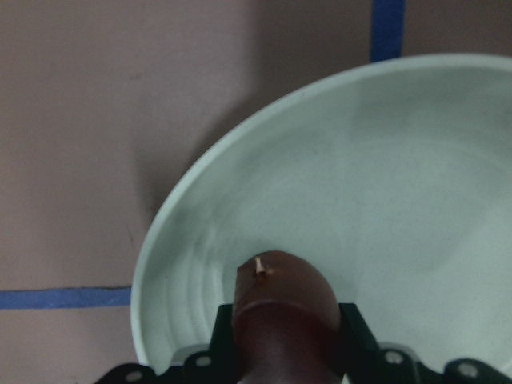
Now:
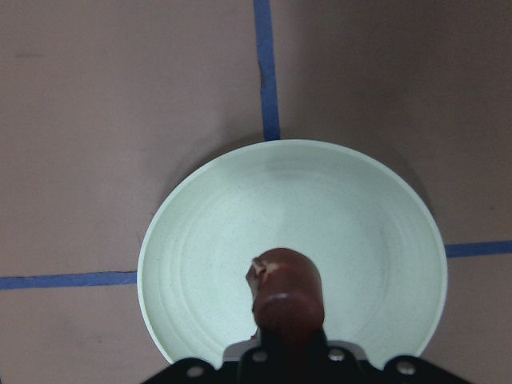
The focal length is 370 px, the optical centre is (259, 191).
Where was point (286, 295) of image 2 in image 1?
moved
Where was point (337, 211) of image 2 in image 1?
[481, 195]
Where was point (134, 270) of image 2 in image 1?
[126, 286]
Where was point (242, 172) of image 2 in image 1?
[328, 123]
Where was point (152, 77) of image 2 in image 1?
out of view
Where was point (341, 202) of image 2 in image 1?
[492, 179]
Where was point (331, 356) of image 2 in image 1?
on the gripper
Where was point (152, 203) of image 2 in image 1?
[153, 178]
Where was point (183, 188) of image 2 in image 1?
[220, 154]
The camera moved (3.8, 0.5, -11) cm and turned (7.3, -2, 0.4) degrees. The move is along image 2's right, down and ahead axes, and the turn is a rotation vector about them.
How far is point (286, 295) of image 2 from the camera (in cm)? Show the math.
Match in image 1: it moved, so can't triangulate
Depth ≈ 12.9 cm
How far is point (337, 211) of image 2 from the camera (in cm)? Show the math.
Match in image 1: (481, 195)
Lens distortion: small
Without the rotation = (481, 195) rotated by (-7.3, 2, -0.4) degrees = (501, 241)
Parallax in x = 501 - 337 = 164 px
Pixels from centre = 501 - 259 = 242 px
Depth = (focal length · move right - pixels from centre · move ahead) / parallax = (370 · 3.8 - 242 · (-11)) / 164 = (1406 - (-2662)) / 164 = 4068 / 164 = 24.8 cm
